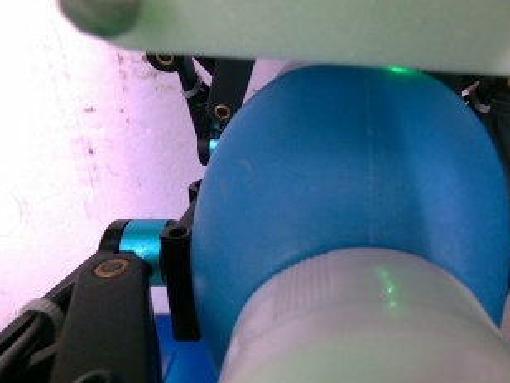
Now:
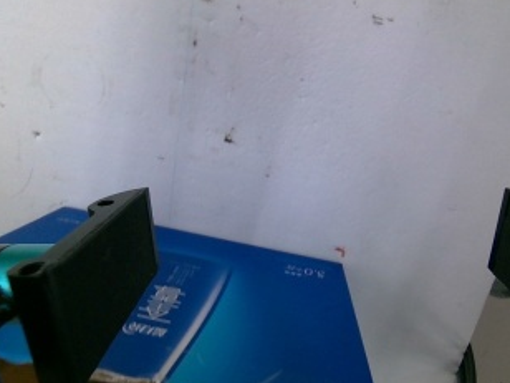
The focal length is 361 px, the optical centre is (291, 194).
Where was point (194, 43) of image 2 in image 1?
[90, 152]
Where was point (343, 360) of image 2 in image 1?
out of view
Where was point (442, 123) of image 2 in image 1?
hidden
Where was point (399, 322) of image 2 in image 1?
hidden
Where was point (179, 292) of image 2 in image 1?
out of view
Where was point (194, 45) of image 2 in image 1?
[91, 153]
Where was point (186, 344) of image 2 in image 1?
out of view
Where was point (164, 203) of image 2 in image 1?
hidden
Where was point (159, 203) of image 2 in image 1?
hidden
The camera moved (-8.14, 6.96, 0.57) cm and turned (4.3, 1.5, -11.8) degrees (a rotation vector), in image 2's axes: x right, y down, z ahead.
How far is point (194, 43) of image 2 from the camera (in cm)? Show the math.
In image 1: (90, 152)
Lens distortion: small
With the camera's turn undone = (90, 152) rotated by (-4.3, -1.5, 11.8) degrees = (90, 137)
Parallax in x = 90 - 194 = -104 px
Pixels from centre = 90 - 291 = -201 px
Depth = (focal length * move right - pixels from centre * move ahead) / parallax = (361 * (-8.14) - (-201) * 0.57) / (-104) = (-2938.54 - (-114.57)) / (-104) = -2823.97 / (-104) = 27.2 cm
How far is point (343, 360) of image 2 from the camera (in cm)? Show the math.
In image 1: out of view, so can't triangulate
Depth ~ 20.1 cm
